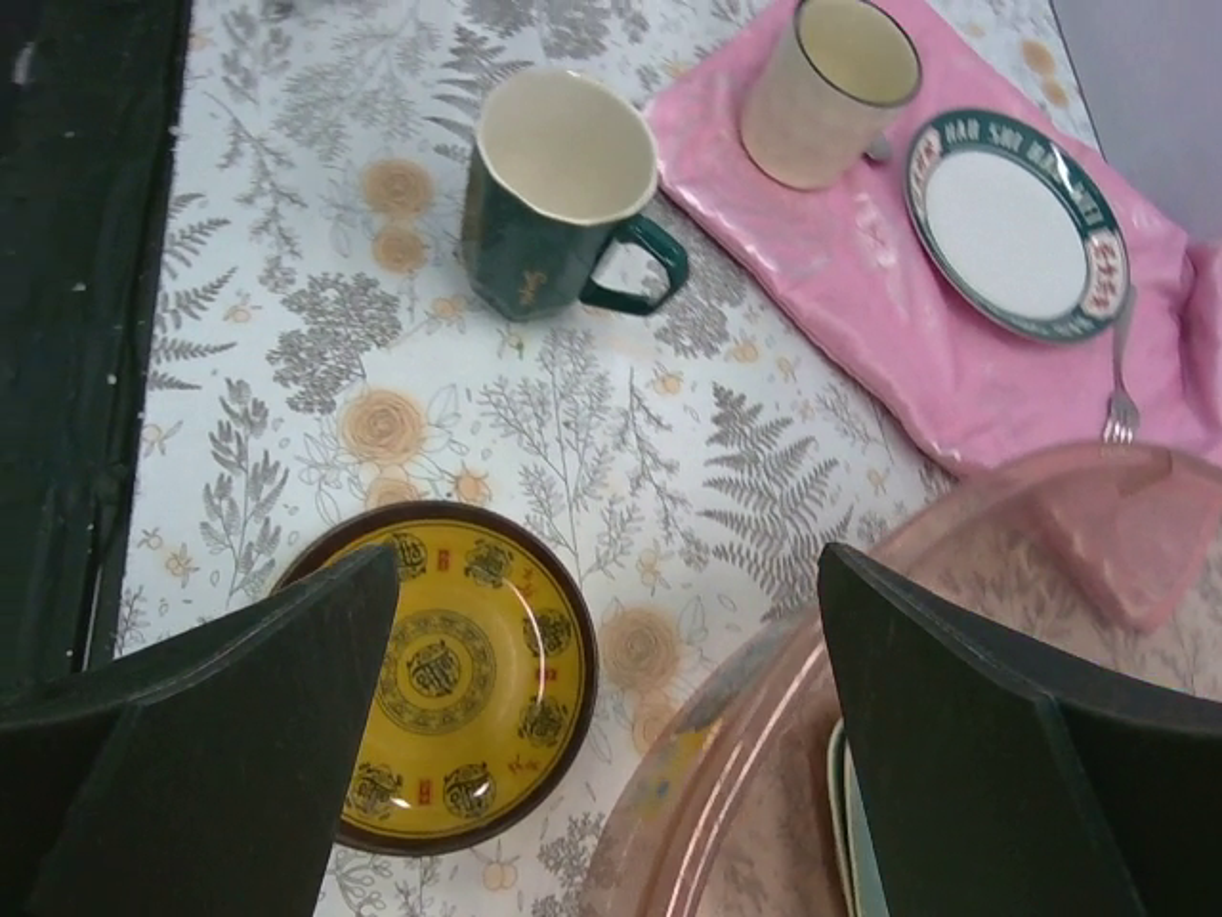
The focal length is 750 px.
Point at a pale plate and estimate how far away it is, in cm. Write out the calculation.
Pixel: (1016, 224)
Edge pixels: (920, 129), (1112, 321)
Span in the image = sqrt((1112 - 920)^2 + (321 - 129)^2) = 272 px
Real span: about 19.8 cm
Distance from the camera = focal length * real span / span in the image = 750 * 19.8 / 272 = 54.6 cm
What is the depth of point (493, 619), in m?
0.354
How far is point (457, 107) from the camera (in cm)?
45.6
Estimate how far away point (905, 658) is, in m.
0.104
